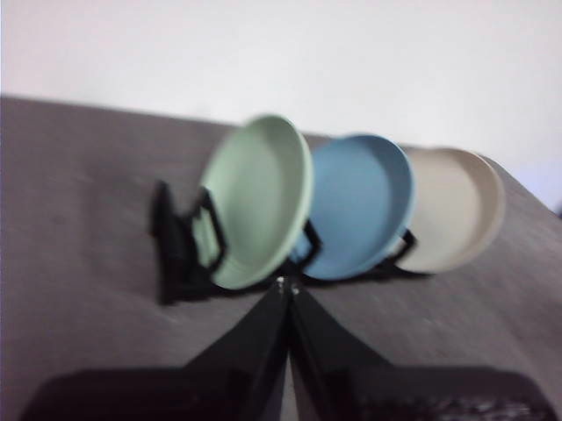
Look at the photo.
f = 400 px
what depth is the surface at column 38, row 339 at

~358 millimeters.

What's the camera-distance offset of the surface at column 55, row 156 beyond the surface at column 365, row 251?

~86 millimeters.

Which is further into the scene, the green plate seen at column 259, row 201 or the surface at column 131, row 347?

The green plate seen at column 259, row 201.

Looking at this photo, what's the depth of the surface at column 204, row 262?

~466 millimeters.

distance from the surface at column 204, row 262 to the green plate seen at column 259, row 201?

~98 millimeters.

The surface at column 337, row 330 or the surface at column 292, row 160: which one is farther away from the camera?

The surface at column 292, row 160.

